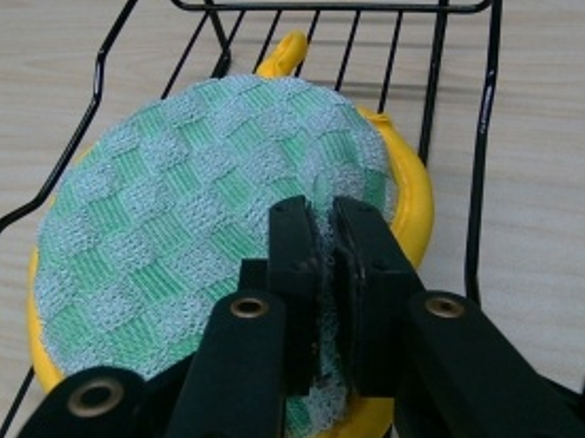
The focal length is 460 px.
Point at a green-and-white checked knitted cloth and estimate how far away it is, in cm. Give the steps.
Location: (251, 140)
Edges: (41, 314), (350, 105)
Size in the image = sqrt((350 - 41)**2 + (314 - 105)**2) = 373 px
Actual size ~ 9.3 cm
Depth = focal length * actual size / size in the image = 460 * 9.3 / 373 = 11.5 cm
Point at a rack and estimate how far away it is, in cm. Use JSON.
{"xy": [318, 13], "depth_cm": 23.3}
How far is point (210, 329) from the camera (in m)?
0.067
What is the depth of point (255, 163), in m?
0.120
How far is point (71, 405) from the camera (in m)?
0.056
